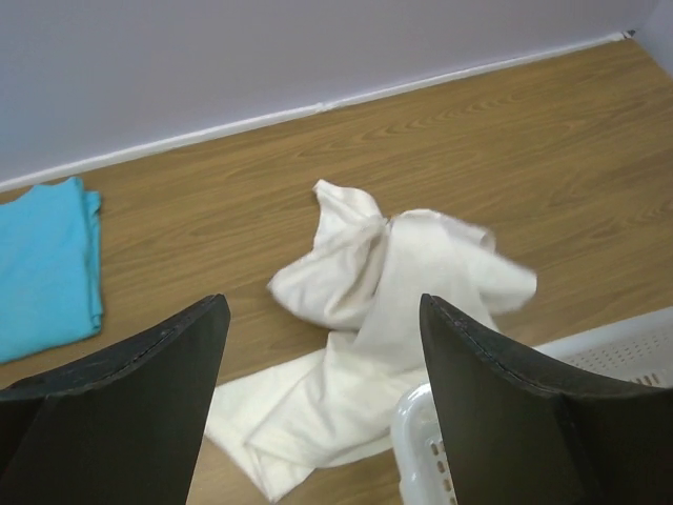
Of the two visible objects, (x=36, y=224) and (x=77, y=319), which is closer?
(x=77, y=319)

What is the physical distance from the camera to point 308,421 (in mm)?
385

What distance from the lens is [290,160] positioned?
553 mm

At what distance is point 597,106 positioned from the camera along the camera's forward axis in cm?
60.0

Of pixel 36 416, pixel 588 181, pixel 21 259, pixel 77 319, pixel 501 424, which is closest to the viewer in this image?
pixel 36 416

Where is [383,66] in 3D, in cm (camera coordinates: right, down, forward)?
(6.2, -27.3, 58.3)

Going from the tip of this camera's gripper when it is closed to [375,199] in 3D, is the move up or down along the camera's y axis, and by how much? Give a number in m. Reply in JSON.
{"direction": "up", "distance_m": 0.091}

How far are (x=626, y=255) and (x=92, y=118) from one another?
0.676 metres

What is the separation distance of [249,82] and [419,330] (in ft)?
1.271

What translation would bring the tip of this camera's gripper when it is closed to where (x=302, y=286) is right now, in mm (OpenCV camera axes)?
(-30, 11, 249)

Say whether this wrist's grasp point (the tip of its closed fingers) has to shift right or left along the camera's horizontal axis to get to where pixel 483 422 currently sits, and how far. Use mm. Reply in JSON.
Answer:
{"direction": "right", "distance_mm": 36}

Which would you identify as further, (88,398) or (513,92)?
(513,92)

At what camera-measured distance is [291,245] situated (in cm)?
49.5

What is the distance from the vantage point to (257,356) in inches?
17.19

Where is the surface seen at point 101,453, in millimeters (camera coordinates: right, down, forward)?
(-42, 34, 72)

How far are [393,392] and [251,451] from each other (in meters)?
0.146

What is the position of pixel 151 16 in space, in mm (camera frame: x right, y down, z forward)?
(-197, -255, 428)

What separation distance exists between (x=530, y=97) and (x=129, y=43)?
53.8cm

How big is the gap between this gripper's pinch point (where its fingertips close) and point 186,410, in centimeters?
5.8

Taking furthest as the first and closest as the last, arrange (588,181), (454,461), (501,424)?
(588,181) > (454,461) > (501,424)

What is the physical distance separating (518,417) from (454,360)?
0.037m

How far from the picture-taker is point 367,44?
54.4 cm

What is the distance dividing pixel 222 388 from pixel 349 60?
445mm

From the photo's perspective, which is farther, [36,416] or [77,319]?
[77,319]

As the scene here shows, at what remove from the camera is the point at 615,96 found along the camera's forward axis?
609mm

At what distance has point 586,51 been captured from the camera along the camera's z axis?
655mm

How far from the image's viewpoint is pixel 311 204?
1.709ft
